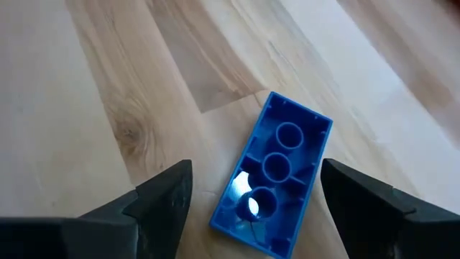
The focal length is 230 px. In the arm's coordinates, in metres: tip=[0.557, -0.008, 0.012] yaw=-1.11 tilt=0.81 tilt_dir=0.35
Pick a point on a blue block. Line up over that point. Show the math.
Blue block: at (273, 173)
Spot straight below the gripper: (256, 169)
Gap right in the picture ≈ 0.009 m
Gap up in the picture ≈ 0.000 m
Picture right, in the arm's axes = (cos(yaw), sin(yaw)) = (cos(-1.11), sin(-1.11)) = (0.445, -0.896)
Picture up, in the arm's axes = (-sin(yaw), cos(yaw)) = (0.896, 0.445)
Move = gap right * picture right + gap up * picture up = 0.009 * (0.445, -0.896) + 0.000 * (0.896, 0.445) = (0.004, -0.008) m
New position = tip + move = (0.557, -0.008) + (0.004, -0.008) = (0.561, -0.016) m
Distance to move = sqrt(0.004^2 + (-0.008)^2) = 0.009 m
Lined up to begin with (within 0.02 m)? 0.009 < 0.02, so yes
